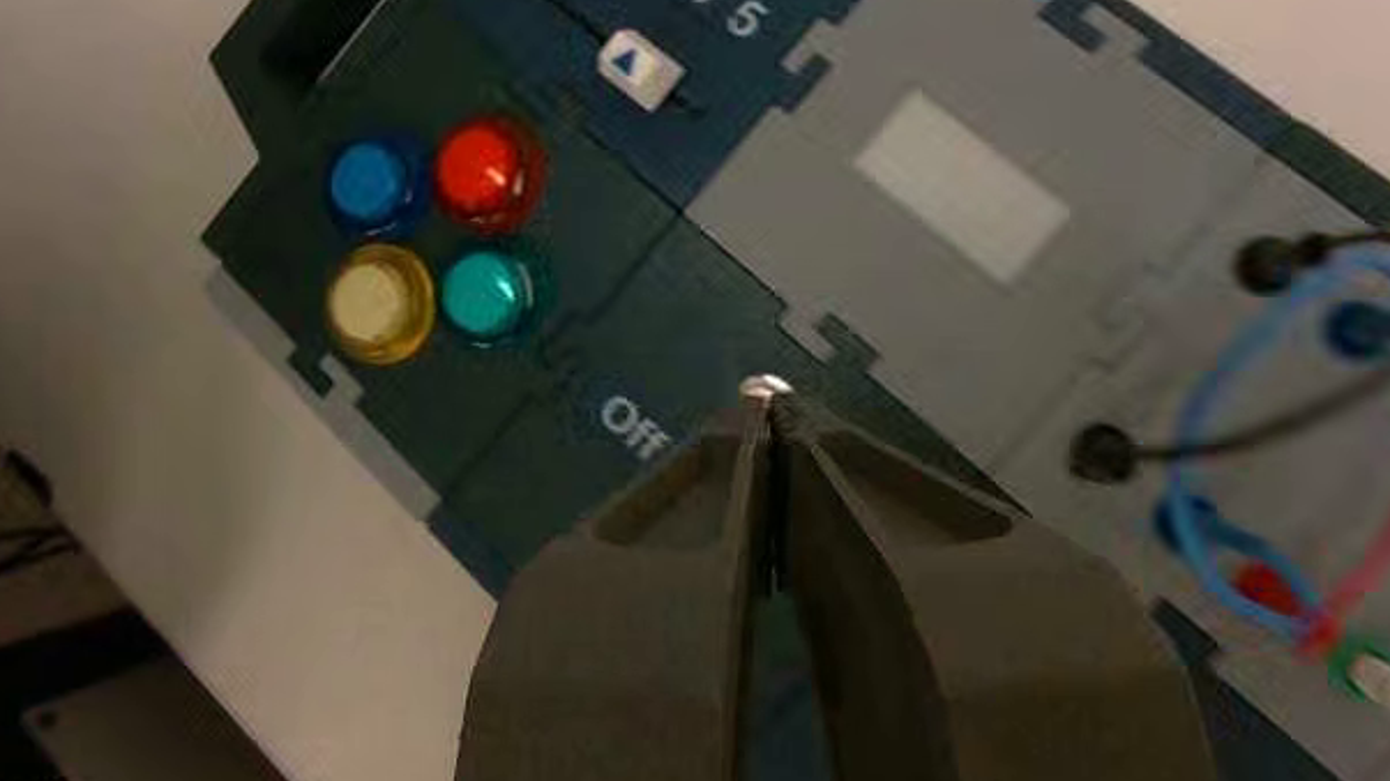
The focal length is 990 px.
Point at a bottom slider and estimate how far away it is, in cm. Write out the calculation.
Location: (641, 67)
Opposite edges: (606, 44), (670, 94)
Apparent size = sqrt((670 - 606)**2 + (94 - 44)**2) = 81 px
Physical size ~ 2.0 cm
Depth = focal length * physical size / apparent size = 990 * 2.0 / 81 = 24.4 cm
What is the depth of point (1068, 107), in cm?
23.3
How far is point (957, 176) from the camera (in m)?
0.237
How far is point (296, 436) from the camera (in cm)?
36.4
